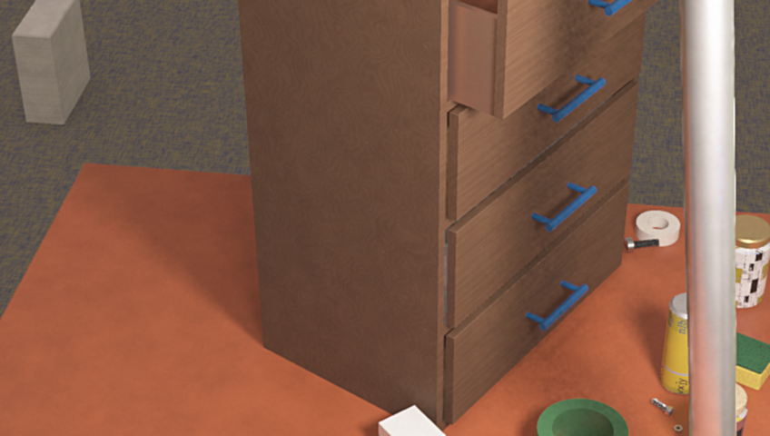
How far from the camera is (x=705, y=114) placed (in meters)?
1.475

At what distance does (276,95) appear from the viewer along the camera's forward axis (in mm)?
1857

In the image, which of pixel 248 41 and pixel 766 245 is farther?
pixel 766 245

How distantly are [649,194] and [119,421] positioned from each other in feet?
6.961

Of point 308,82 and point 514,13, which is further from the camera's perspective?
point 308,82

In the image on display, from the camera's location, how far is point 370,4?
1.686 metres

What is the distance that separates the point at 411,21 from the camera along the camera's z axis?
1.660m

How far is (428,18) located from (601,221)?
1.934 feet

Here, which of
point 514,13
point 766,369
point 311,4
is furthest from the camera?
point 766,369

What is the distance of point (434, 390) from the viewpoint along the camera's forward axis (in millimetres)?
1939

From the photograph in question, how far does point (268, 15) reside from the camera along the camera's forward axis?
70.79 inches

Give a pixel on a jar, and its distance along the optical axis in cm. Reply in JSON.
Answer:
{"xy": [751, 259], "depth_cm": 212.9}

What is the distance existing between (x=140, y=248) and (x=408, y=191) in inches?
25.80

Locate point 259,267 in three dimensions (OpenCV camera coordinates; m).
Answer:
(-0.165, 0.065, 2.046)

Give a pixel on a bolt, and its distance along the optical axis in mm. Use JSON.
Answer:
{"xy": [638, 244], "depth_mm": 2286}

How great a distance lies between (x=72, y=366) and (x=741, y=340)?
89.6 cm

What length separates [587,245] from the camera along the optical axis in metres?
2.125

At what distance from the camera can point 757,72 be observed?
4.332 metres

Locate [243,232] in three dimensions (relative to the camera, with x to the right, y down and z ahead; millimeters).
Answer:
(-212, 21, 2345)
